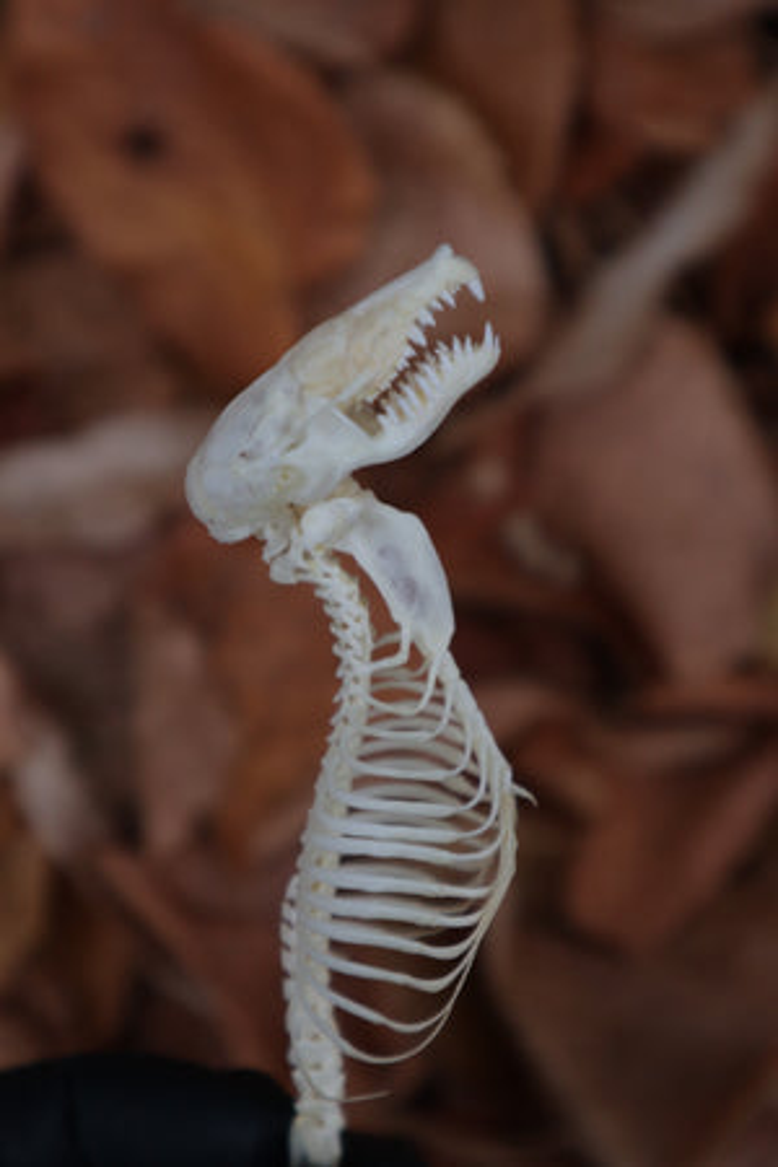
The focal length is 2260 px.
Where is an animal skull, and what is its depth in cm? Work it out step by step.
Pixel: (343, 434)
Edge pixels: (286, 579), (442, 247)
Size in pixels = √((442 - 286)² + (579 - 247)²) = 367 px
True size ≈ 3.9 cm
Distance = focal length × true size / size in pixels = 2260 × 3.9 / 367 = 24.0 cm
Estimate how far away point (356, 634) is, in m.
0.245
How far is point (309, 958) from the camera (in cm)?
25.4
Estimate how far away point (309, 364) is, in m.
0.239
